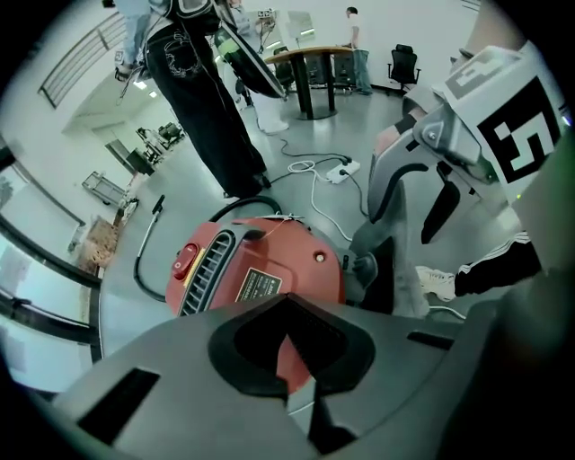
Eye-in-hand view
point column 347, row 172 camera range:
765 millimeters
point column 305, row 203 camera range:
752 millimeters
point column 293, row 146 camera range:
1127 millimeters
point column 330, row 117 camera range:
1391 millimeters
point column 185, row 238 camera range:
836 millimeters
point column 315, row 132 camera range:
1207 millimeters
